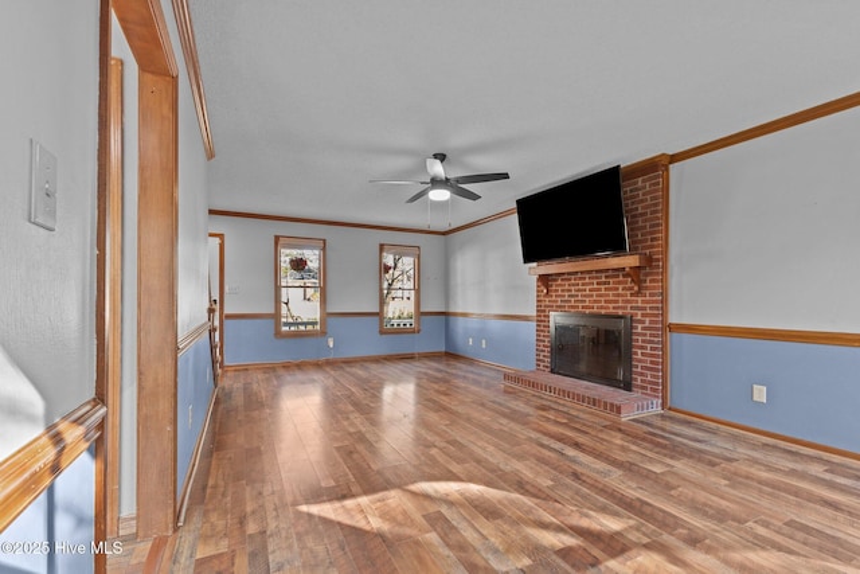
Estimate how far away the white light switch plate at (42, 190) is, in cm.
69.3
